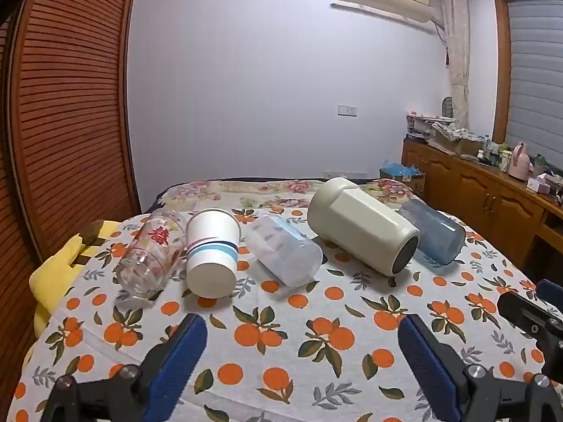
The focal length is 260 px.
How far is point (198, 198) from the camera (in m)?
1.148
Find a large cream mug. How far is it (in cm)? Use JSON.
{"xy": [363, 227], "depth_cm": 29.5}
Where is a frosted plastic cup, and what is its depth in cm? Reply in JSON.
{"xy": [284, 249], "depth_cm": 26.6}
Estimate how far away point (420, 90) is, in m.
1.941
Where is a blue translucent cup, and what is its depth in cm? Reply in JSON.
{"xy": [437, 234], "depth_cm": 32.2}
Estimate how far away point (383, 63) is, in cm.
178.2
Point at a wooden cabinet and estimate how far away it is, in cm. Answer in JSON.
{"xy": [496, 200], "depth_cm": 123.8}
